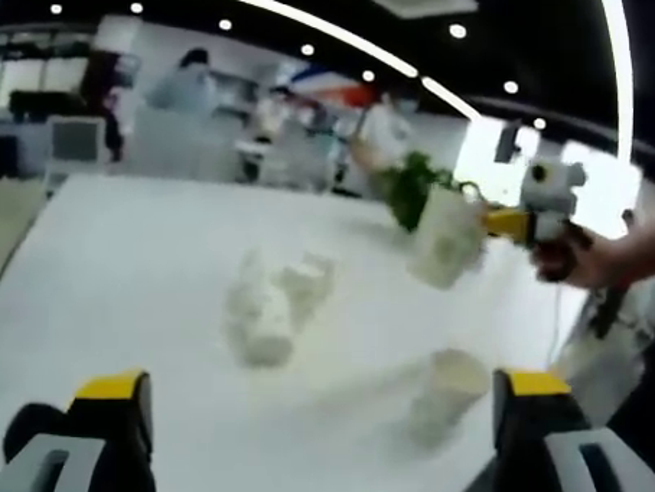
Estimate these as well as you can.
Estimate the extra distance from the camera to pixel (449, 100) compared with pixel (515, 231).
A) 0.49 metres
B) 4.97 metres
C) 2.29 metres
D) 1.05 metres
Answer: B)
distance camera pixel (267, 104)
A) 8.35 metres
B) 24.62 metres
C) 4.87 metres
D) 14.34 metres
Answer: C)
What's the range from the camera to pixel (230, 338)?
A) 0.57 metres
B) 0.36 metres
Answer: B)
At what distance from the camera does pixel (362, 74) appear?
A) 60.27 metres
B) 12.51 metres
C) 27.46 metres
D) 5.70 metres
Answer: D)
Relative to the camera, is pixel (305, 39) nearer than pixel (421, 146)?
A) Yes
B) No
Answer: A)
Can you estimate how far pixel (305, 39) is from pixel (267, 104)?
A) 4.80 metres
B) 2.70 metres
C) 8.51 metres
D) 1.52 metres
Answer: D)
